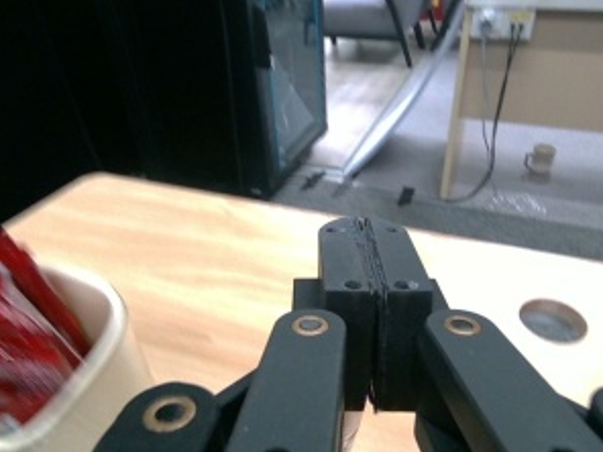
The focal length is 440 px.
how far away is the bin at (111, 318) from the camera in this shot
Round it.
0.2 m.
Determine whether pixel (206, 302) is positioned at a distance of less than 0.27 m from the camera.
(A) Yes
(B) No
(B)
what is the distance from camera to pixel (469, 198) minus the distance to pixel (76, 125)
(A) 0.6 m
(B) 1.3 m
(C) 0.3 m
(C)
